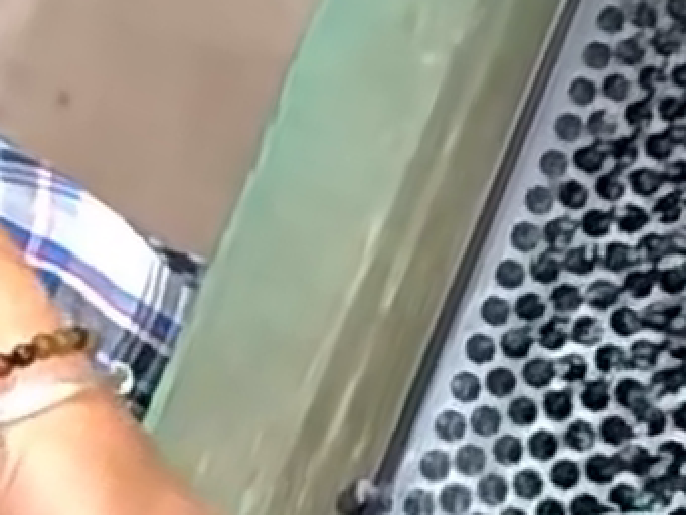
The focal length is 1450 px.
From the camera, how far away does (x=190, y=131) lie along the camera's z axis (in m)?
1.133

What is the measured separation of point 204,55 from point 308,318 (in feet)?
2.248

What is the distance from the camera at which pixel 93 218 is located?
54.3cm

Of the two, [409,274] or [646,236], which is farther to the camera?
[409,274]

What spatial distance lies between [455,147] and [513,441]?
0.415ft

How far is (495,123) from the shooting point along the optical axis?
0.502m

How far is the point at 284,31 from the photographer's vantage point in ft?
3.719

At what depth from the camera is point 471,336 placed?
41.6 cm

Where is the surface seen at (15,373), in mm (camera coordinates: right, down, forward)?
(-77, 27, 336)

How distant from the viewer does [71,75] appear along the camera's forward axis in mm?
1149

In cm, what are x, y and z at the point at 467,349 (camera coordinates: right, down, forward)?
(3.5, 2.6, 41.6)

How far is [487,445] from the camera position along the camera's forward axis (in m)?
0.411

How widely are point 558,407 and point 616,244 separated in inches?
1.96

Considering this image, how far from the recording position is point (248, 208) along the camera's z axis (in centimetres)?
49.2

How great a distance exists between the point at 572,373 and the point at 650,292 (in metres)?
0.032

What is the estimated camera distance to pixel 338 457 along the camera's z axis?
0.473 m

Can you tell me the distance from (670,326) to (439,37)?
0.143 m

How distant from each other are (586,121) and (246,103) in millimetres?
720

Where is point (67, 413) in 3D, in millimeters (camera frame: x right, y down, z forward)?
(-64, 36, 335)

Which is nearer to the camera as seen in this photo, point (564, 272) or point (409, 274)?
point (564, 272)
